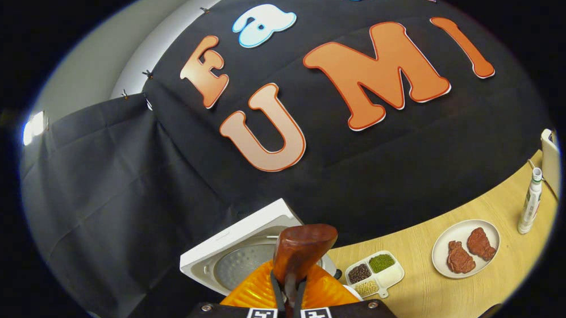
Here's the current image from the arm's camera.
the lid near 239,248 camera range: 8.9 in
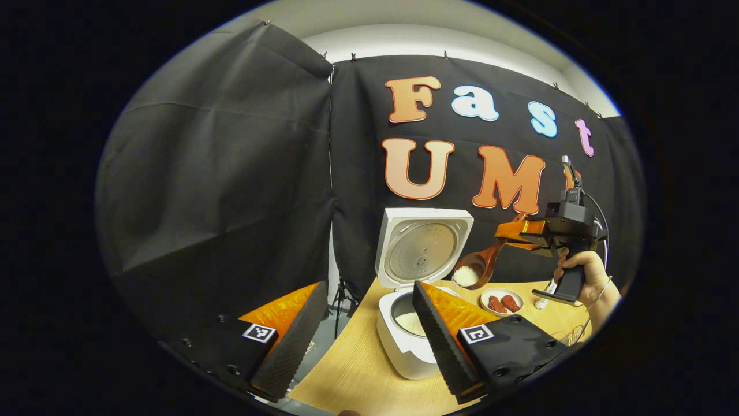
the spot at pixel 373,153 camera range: 34.4 in
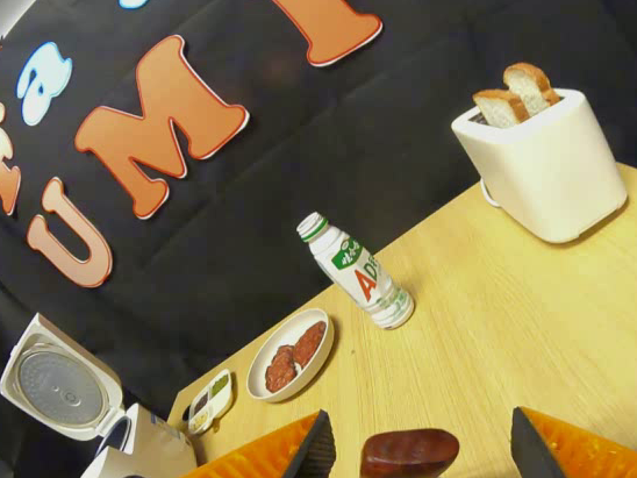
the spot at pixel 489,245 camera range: 18.8 in
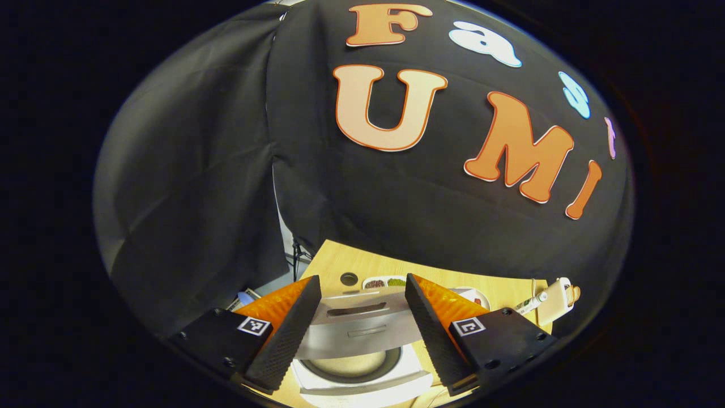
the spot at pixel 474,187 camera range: 18.3 in
